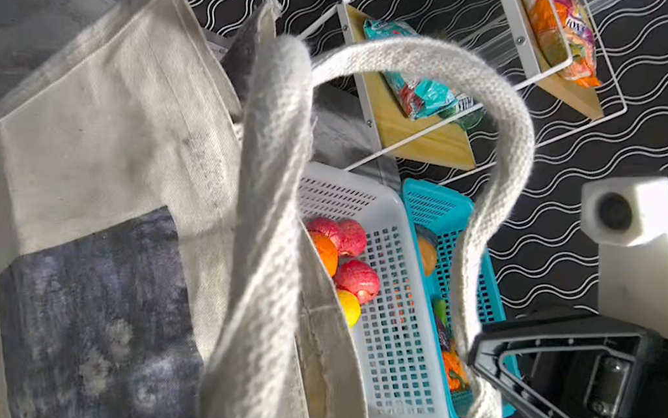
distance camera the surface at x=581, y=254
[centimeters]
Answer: 80.0
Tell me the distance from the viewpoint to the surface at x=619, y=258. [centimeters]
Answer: 28.2
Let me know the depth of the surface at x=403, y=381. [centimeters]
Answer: 63.7
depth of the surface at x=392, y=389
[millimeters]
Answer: 640
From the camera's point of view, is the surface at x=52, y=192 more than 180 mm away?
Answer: Yes
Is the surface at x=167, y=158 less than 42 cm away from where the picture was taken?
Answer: Yes
